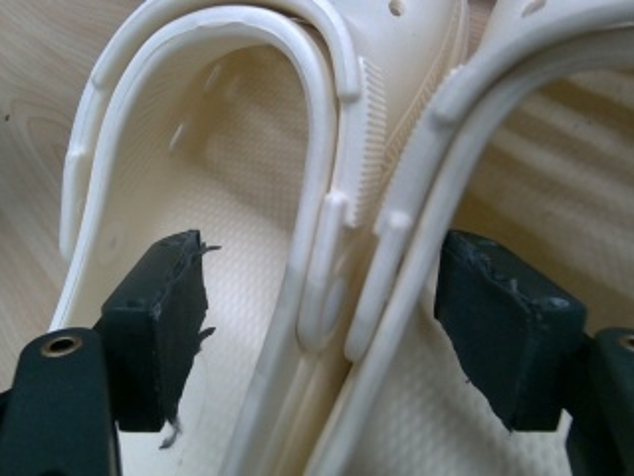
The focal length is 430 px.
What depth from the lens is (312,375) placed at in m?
0.108

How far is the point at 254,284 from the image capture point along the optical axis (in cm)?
17.7

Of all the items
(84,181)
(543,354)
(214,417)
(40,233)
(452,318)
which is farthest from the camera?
(40,233)

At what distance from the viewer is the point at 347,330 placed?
0.105m

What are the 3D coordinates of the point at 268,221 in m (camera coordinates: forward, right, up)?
(0.188, -0.022, 0.007)

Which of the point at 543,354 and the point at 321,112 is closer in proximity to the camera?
the point at 543,354

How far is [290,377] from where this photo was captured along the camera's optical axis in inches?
4.17

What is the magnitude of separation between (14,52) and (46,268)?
0.195 metres

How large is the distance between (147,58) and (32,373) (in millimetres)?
88

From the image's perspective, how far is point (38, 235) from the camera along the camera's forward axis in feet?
0.705

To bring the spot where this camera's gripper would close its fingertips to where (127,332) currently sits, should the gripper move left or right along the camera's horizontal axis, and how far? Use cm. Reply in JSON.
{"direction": "left", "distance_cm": 3.2}

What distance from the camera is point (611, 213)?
16.0cm

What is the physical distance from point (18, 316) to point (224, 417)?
12.0 cm

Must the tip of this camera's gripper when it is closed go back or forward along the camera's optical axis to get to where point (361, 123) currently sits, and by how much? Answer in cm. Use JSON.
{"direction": "back", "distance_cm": 1.9}

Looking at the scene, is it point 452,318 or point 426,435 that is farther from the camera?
point 426,435

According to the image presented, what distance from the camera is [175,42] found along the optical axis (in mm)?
111

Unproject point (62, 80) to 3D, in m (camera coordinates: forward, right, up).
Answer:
(0.268, -0.167, 0.103)

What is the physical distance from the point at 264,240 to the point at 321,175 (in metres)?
0.092

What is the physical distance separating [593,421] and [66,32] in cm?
35.8

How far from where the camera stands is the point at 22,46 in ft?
0.974

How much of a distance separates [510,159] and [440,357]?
8.4 cm

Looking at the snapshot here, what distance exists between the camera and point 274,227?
0.611 feet

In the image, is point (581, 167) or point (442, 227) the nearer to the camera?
point (442, 227)

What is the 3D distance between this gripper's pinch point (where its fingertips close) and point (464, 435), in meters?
0.076

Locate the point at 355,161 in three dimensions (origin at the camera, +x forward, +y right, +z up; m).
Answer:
(0.095, 0.008, 0.017)

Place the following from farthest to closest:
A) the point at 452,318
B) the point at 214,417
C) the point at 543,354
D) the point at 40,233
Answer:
the point at 40,233 → the point at 214,417 → the point at 452,318 → the point at 543,354

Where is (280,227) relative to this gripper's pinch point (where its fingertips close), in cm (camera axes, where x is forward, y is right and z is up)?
(7.3, -1.7, 1.3)
